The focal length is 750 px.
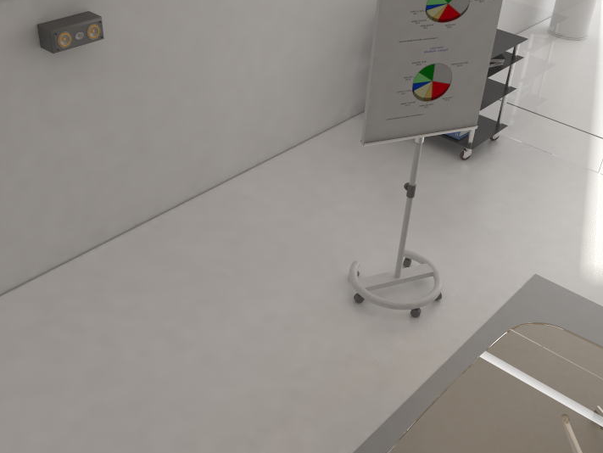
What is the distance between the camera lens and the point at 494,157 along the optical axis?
19.0 feet

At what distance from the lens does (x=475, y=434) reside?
264cm

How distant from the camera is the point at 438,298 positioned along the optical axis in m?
4.33

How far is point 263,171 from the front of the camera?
5440 mm

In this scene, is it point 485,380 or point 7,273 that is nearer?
point 485,380

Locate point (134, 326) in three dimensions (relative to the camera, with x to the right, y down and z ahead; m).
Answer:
(-0.89, 0.54, 4.06)

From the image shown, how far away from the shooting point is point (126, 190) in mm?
4616

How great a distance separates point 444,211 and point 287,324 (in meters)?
1.60

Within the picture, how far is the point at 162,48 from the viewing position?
4363mm

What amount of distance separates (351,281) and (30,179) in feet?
6.03

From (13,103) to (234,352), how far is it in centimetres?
167

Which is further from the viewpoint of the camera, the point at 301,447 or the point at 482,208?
the point at 482,208

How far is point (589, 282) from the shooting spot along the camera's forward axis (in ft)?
15.0

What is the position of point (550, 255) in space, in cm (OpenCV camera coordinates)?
(160, 19, 478)

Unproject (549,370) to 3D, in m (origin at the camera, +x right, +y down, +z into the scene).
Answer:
(0.98, 0.57, 2.92)

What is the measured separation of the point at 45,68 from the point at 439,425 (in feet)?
8.54

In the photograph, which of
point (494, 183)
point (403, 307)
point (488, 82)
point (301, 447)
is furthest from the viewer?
point (488, 82)

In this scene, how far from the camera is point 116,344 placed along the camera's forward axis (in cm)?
394

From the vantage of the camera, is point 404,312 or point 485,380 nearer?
point 485,380

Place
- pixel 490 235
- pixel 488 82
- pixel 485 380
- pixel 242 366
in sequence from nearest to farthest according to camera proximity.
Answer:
1. pixel 485 380
2. pixel 242 366
3. pixel 490 235
4. pixel 488 82

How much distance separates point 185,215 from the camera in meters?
4.93

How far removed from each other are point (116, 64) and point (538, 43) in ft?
10.4

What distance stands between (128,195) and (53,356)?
118 centimetres
